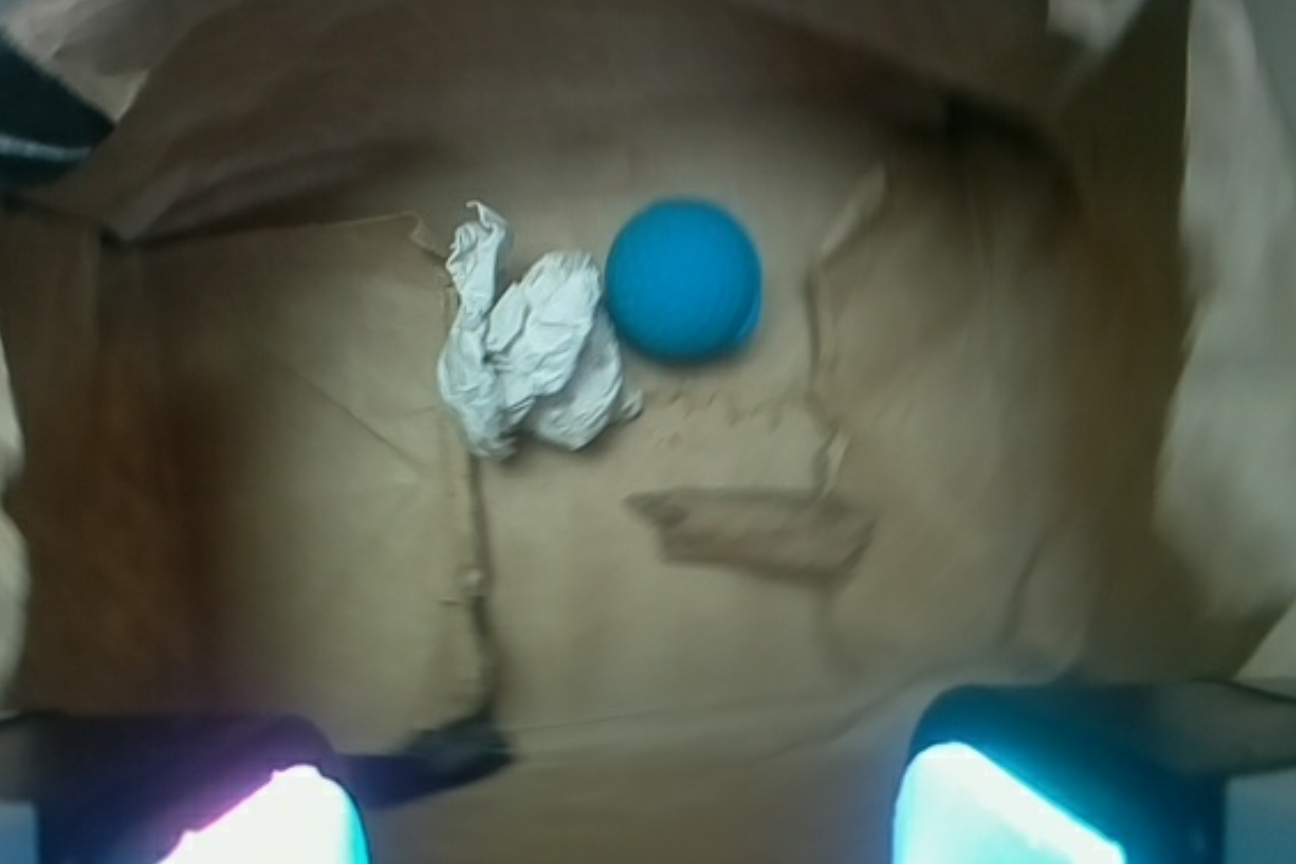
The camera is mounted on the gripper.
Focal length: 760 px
Let me know the depth of the white paper wad seen at [520, 357].
Answer: 173 mm
Work out how far the white paper wad seen at [520, 357] is from the paper bag seen at [106, 506].
Answer: 127 mm
Determine the physical width of the wood chip seen at [754, 529].
Answer: 22 mm
From this vantage point, how far off is the wood chip seen at [754, 529]?
Answer: 205 mm
